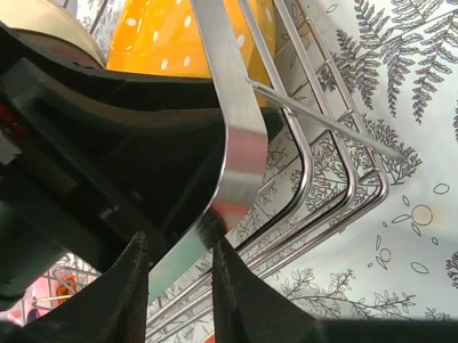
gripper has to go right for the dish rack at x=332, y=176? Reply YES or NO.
YES
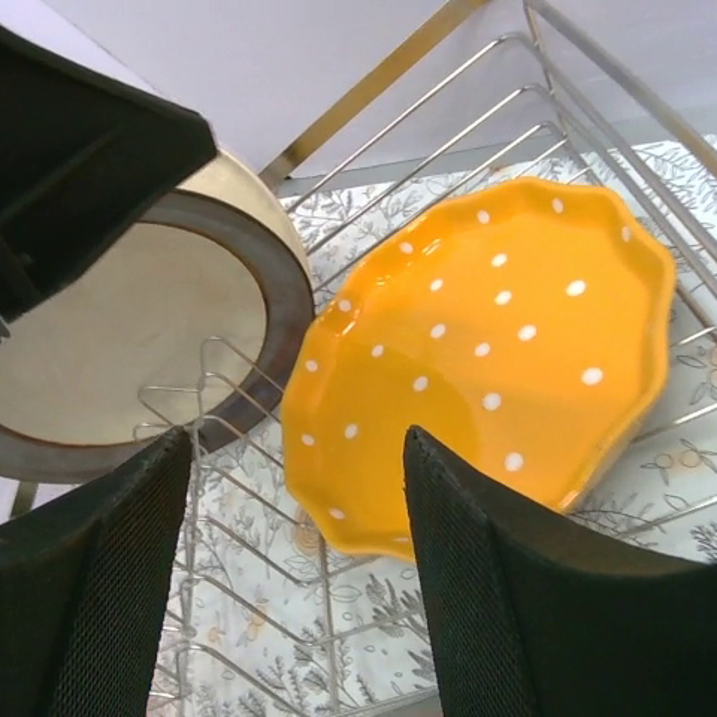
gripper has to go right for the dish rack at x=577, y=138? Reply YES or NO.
YES
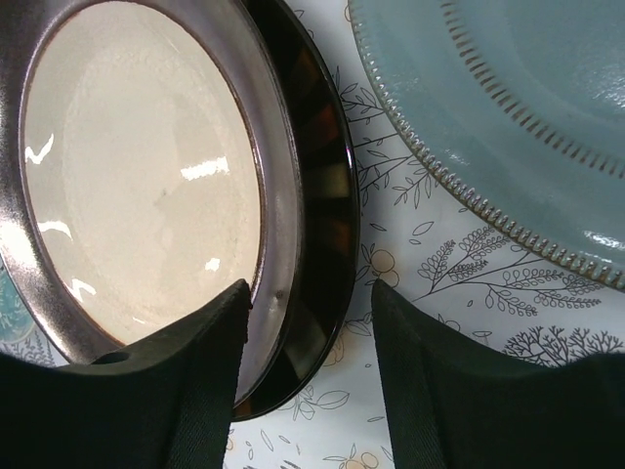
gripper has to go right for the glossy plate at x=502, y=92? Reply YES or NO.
YES
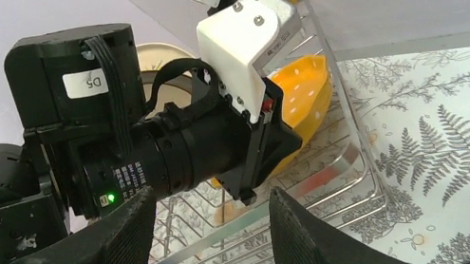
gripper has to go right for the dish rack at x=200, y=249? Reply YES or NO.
NO
